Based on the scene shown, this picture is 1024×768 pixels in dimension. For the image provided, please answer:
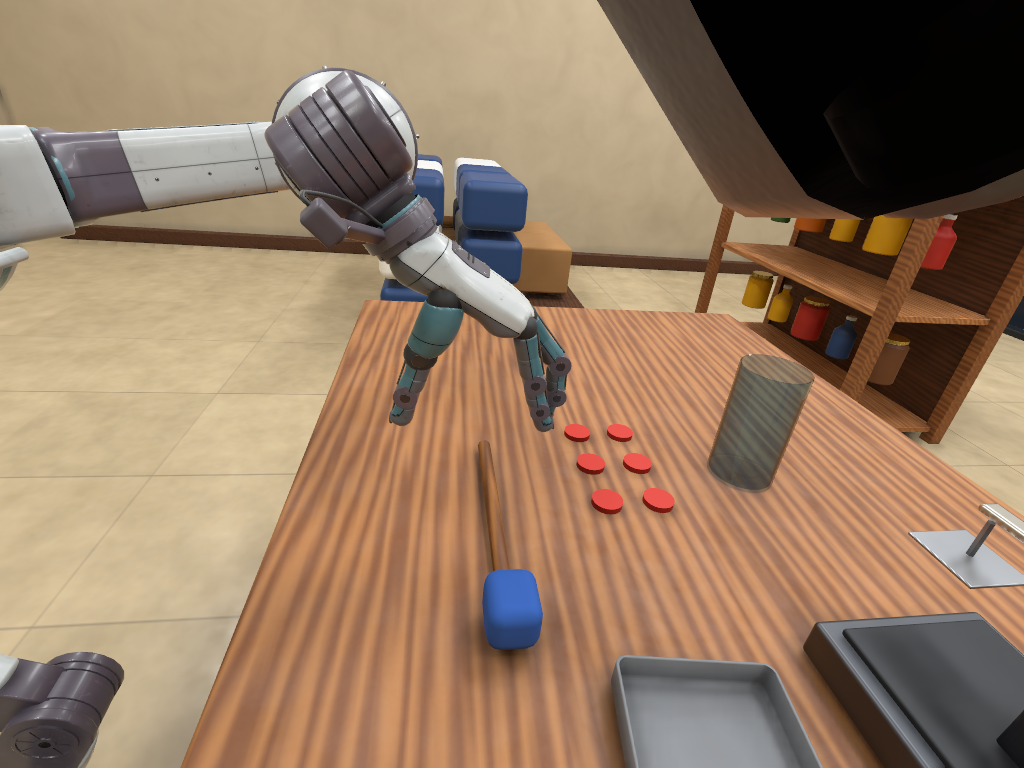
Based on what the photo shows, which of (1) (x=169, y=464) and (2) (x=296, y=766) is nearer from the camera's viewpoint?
(2) (x=296, y=766)

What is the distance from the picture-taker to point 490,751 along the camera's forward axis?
384mm

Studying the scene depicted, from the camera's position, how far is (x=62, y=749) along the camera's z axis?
0.648m

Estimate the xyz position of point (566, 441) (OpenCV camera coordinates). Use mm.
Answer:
(84, 88, 772)

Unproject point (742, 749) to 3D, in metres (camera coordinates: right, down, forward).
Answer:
(0.182, 0.289, 0.397)

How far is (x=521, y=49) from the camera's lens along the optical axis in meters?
4.193

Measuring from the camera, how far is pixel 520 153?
4565 millimetres

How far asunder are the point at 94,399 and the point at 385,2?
11.866ft

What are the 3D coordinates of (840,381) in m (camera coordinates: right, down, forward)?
(1.838, -0.014, 2.814)

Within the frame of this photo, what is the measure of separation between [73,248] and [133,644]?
4259 millimetres

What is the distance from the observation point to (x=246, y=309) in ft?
10.597

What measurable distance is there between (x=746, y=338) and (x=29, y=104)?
5.535m

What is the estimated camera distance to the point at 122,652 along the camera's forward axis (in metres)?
1.209

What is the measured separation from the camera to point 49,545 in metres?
1.468

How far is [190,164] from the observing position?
61.7cm

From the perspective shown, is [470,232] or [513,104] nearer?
[470,232]

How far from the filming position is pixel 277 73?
4.055 metres

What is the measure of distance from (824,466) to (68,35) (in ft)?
18.309

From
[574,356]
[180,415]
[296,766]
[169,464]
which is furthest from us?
[180,415]

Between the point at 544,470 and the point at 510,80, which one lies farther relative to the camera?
the point at 510,80

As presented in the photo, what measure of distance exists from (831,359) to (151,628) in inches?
136.02

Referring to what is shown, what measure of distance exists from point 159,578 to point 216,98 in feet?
13.669

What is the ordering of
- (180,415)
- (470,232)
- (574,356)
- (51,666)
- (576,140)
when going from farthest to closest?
(576,140)
(470,232)
(180,415)
(574,356)
(51,666)
